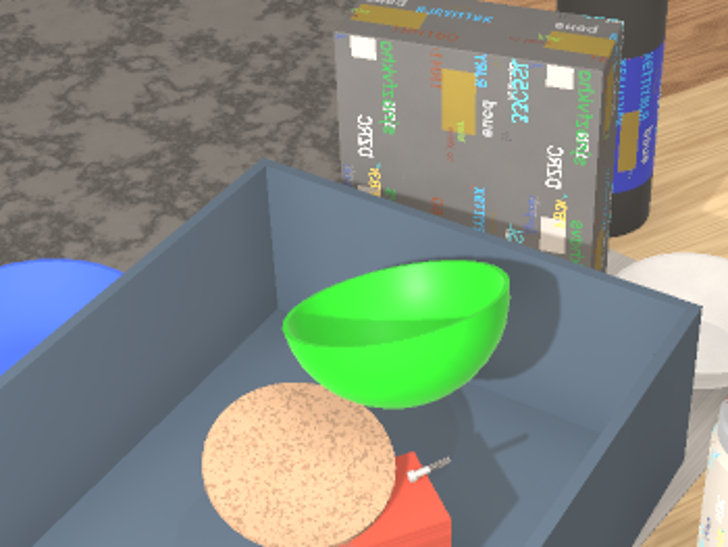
- estimated depth of the surface at (57, 296): 40.3 inches
- line length the box at (483, 115) to the surface at (30, 412): 12.1 inches
- the box at (483, 115) camera range: 34.8 inches
- less depth (the surface at (654, 188) vs the surface at (518, 267)): the surface at (518, 267)
- the surface at (421, 292) distance from viewpoint: 35.1 inches
- farther of the surface at (319, 132) and the surface at (587, 435): the surface at (319, 132)
